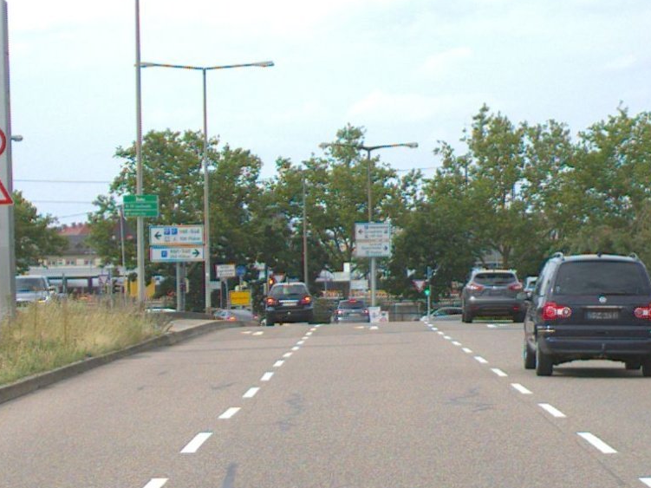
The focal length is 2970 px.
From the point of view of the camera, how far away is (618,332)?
40.6 m

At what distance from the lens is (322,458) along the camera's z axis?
23516 millimetres

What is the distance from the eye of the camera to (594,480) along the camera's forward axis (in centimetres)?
2114

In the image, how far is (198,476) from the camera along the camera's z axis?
21450 mm

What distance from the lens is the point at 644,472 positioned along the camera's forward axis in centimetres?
2183

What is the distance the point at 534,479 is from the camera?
835 inches

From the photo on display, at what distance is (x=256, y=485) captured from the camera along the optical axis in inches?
804
